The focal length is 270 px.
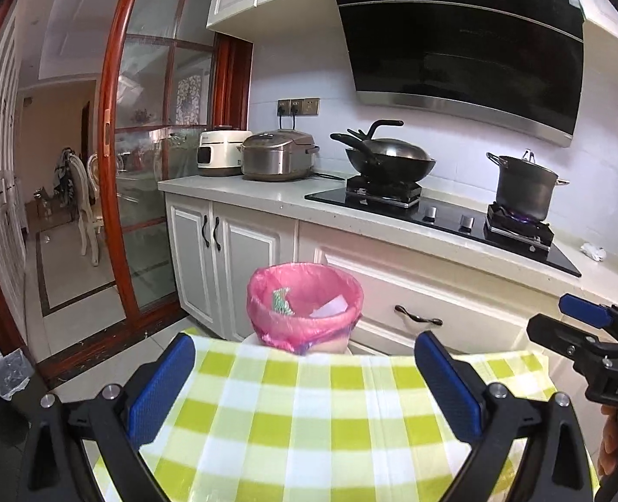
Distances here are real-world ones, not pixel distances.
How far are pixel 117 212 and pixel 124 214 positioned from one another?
0.087 metres

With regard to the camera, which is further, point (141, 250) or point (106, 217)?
point (141, 250)

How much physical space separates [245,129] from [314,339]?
1.381m

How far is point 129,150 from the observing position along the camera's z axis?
102.8 cm

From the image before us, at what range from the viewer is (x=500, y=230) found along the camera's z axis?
603 mm

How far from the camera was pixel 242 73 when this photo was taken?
1.305 metres

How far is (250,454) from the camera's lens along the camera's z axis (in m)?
0.269

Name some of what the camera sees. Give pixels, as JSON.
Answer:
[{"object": "pink-lined trash bin", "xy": [305, 311]}]

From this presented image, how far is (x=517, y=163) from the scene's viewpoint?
539 mm

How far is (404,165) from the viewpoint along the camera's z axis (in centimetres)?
71.2

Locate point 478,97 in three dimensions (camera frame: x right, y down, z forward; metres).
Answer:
(0.604, -0.553, 0.694)

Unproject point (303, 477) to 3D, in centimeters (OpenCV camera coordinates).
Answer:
(-0.5, 28.1, 24.4)

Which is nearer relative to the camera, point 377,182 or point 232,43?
point 377,182

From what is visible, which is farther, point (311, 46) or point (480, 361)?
point (311, 46)

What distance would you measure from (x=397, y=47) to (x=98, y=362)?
1968mm

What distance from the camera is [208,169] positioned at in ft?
3.776

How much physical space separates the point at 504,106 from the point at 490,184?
1.102 feet

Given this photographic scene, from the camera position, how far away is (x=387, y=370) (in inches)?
16.98
